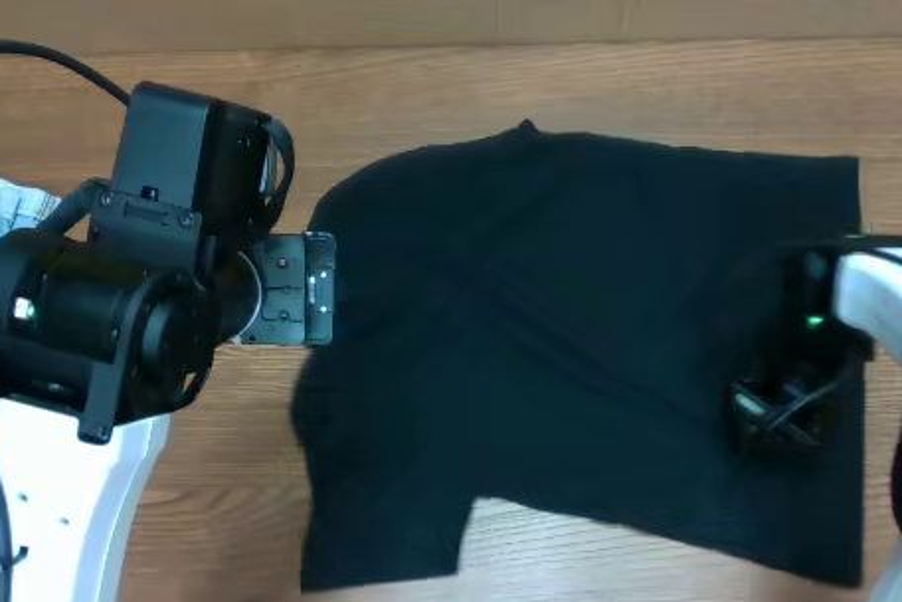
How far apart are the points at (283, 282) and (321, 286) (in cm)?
2.8
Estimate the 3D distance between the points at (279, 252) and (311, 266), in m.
0.031
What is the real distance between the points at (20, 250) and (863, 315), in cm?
56.1
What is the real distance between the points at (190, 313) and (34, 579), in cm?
11.9
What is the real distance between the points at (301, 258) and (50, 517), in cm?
21.8
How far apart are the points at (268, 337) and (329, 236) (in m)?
0.072
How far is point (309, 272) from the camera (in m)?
0.543
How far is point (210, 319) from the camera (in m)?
0.390
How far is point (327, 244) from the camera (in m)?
0.548
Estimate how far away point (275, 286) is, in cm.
52.3
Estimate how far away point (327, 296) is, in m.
0.546
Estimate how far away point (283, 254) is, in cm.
52.1
